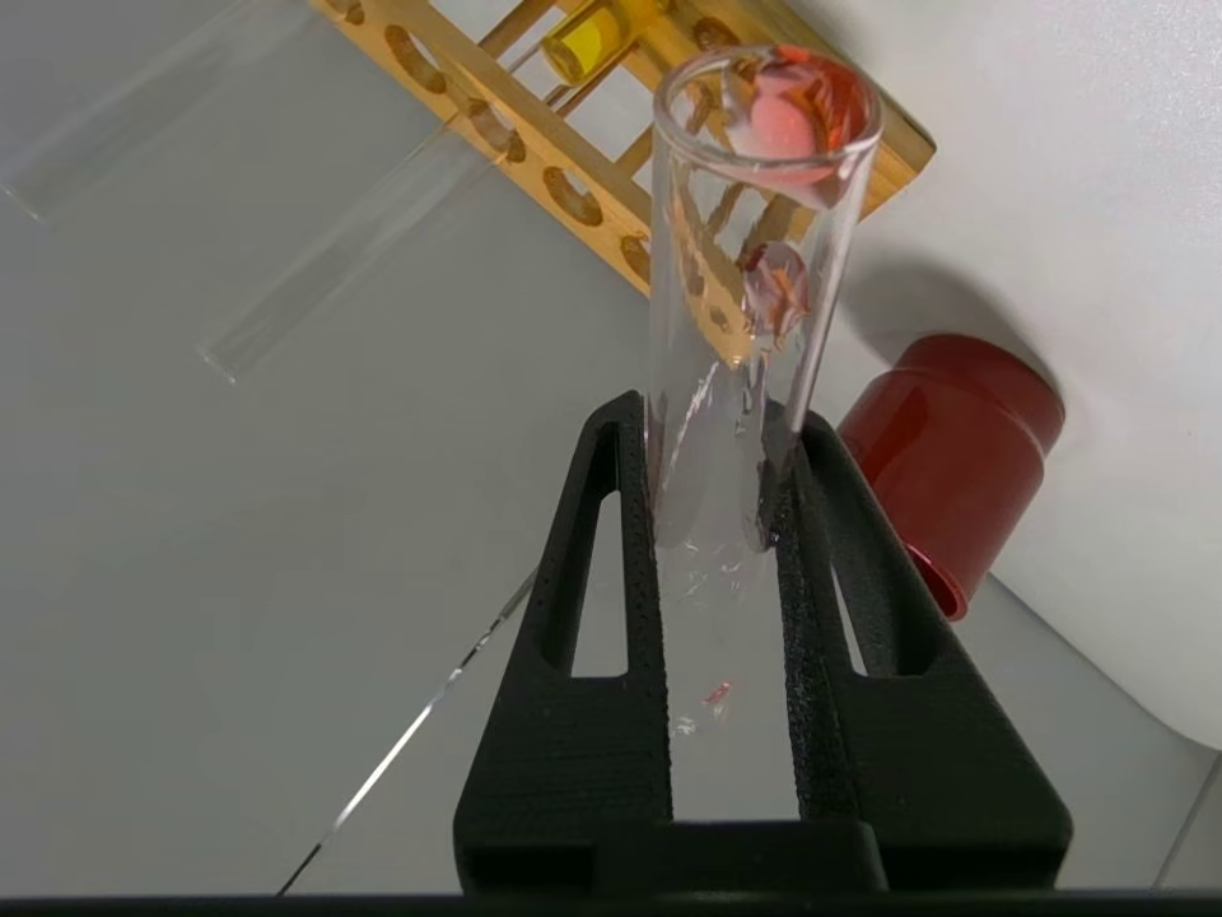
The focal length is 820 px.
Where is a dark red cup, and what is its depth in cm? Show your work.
Position in the image: (950, 428)
Edges: (850, 411), (1023, 512)
Span in pixels = √((1023 - 850)² + (512 - 411)²) = 200 px
Real span ≈ 7.4 cm
Distance from the camera = focal length · real span / span in pixels = 820 · 7.4 / 200 = 30.3 cm
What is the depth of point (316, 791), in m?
0.406
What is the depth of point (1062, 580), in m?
0.440
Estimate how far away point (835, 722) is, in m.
0.077
